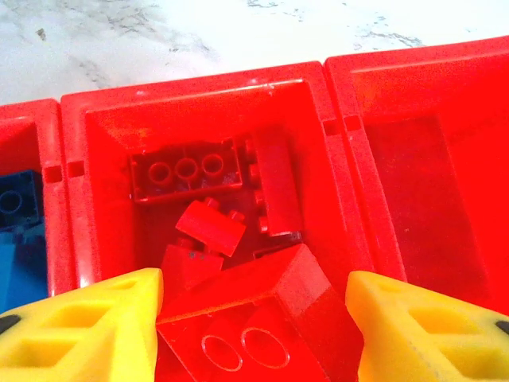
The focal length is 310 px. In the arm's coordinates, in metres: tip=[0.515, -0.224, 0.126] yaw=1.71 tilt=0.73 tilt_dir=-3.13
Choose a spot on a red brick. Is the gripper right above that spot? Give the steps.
Red brick: pixel (238, 334)
Where the gripper would land: (256, 286)
Gap right in the image ≈ -0.006 m
Gap up in the image ≈ -0.013 m
Image right, in the arm's axes = (cos(yaw), sin(yaw)) = (cos(1.71), sin(1.71)) = (-0.139, 0.990)
Image up, in the arm's axes = (-sin(yaw), cos(yaw)) = (-0.990, -0.139)
Move = gap right × image right + gap up × image up = -0.006 × (-0.139, 0.990) + (-0.013) × (-0.990, -0.139) = (0.014, -0.004) m
Goal = tip + move = (0.515, -0.224) + (0.014, -0.004) = (0.529, -0.228) m
Distance to move = √(0.014² + (-0.004)²) = 0.015 m
Lined up (within 0.02 m)? 0.015 < 0.02, so yes
